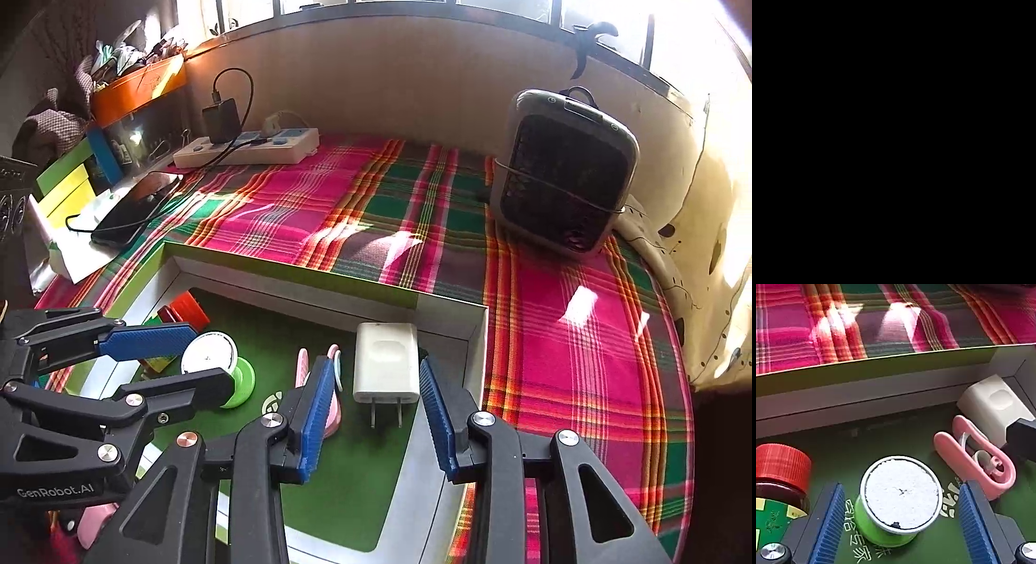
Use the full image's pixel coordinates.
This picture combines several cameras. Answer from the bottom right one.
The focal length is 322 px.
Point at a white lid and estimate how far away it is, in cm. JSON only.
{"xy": [900, 495], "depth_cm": 12.5}
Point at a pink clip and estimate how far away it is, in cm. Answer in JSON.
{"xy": [977, 459], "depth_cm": 16.7}
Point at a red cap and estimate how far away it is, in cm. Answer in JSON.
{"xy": [780, 467], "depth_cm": 12.4}
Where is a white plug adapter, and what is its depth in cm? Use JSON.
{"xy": [992, 407], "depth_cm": 18.1}
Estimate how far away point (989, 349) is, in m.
0.19
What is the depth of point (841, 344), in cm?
21.5
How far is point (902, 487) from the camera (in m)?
0.13
